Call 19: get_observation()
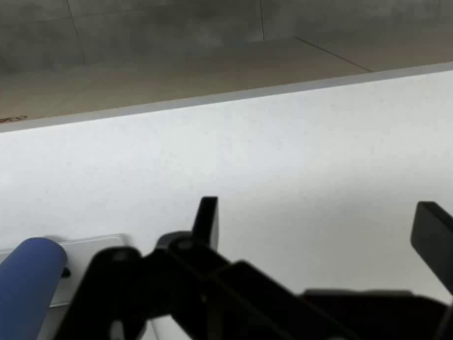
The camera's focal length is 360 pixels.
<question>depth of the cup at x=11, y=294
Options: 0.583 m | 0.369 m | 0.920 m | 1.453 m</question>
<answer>0.369 m</answer>
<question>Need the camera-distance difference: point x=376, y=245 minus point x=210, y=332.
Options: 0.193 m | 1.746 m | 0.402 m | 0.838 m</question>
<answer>0.402 m</answer>
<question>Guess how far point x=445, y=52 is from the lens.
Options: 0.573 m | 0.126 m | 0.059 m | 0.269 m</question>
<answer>0.573 m</answer>
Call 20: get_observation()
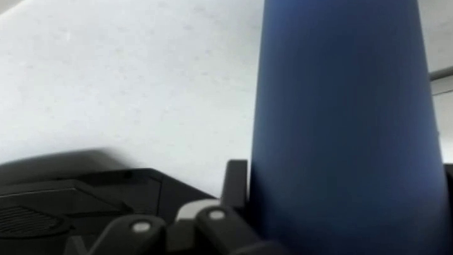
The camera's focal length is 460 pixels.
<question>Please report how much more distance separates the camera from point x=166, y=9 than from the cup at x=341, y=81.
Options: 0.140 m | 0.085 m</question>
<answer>0.085 m</answer>
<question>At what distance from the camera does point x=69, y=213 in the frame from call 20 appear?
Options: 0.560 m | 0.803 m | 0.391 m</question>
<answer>0.391 m</answer>
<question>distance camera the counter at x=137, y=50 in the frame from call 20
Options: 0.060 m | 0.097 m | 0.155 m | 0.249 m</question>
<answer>0.249 m</answer>
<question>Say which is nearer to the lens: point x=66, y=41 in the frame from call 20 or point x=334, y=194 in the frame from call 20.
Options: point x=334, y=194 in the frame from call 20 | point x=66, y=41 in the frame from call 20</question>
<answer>point x=334, y=194 in the frame from call 20</answer>
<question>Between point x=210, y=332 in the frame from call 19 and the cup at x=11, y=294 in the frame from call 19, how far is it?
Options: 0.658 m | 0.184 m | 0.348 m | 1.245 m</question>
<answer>0.348 m</answer>
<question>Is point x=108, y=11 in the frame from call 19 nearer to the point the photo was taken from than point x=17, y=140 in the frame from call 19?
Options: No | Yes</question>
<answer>No</answer>
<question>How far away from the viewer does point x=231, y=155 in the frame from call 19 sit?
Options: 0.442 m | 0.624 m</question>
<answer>0.442 m</answer>
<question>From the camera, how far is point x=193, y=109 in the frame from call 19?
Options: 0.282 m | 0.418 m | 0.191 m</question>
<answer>0.418 m</answer>
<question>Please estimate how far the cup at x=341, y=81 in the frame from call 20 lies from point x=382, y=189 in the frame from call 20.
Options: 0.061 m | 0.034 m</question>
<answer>0.034 m</answer>
